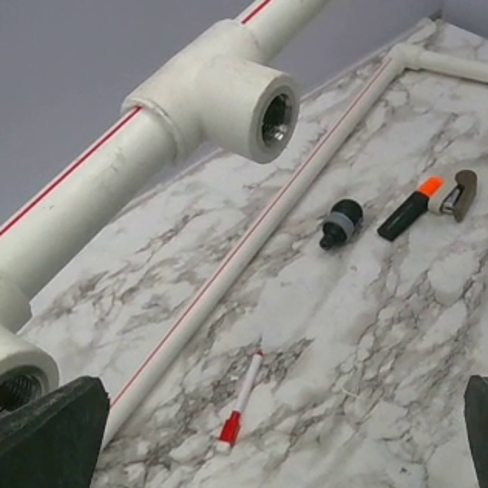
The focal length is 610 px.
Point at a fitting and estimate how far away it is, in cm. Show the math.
Pixel: (216, 93)
Edge pixels: (174, 57), (266, 162)
Size in the image = √((266 − 174)² + (162 − 57)²) = 140 px
True size ≈ 5.9 cm
Distance = focal length × true size / size in the image = 610 × 5.9 / 140 = 25.7 cm
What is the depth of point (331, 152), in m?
0.810
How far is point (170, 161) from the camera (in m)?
0.251
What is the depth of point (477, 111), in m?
0.827
